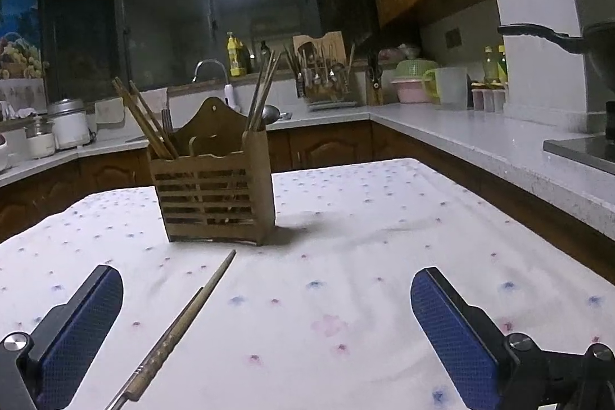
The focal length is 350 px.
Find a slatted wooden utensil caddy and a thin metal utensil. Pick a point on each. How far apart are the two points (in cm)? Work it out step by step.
Slatted wooden utensil caddy: pixel (215, 191), depth: about 41.9 cm
Thin metal utensil: pixel (149, 366), depth: about 21.1 cm
Difference across the image: about 11.7 cm
Depth difference = 41.9 - 21.1 = 20.8 cm
Straight-line distance = sqrt(difference across the image^2 + depth difference^2) = sqrt(11.7^2 + 20.8^2) = 23.9 cm
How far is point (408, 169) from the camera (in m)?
0.63
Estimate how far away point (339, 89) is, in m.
1.74
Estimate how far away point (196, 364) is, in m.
0.22
